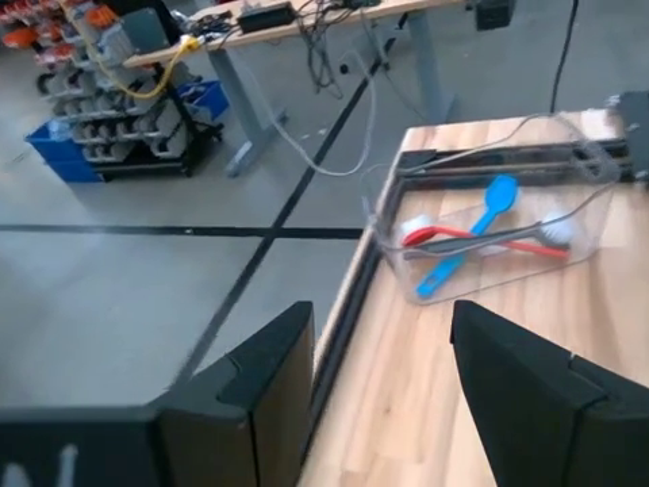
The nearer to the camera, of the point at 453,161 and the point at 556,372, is the point at 556,372.
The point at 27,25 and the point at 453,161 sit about 2.94 meters from each other.
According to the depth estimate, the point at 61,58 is 2.60 meters from the camera.
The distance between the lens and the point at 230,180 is 2.72 meters.
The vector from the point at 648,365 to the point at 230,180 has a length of 2.54 meters.
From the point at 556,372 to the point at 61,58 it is 3.16 meters.
